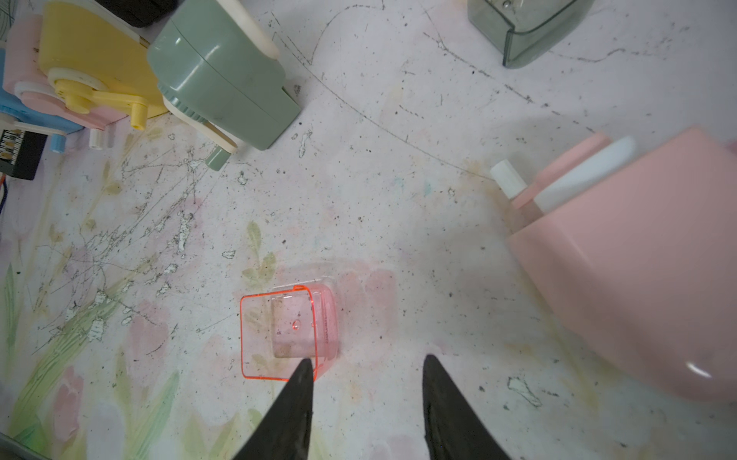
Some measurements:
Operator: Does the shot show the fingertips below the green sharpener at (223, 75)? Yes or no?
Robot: yes
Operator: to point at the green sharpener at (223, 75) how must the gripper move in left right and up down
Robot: left by 3.5 in, then up by 3.7 in
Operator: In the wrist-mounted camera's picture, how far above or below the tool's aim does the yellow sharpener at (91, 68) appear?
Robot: up by 4.0 in
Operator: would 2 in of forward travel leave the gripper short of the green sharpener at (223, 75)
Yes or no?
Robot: yes
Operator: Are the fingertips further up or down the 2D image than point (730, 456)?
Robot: up
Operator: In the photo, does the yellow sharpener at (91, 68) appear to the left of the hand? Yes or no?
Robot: yes
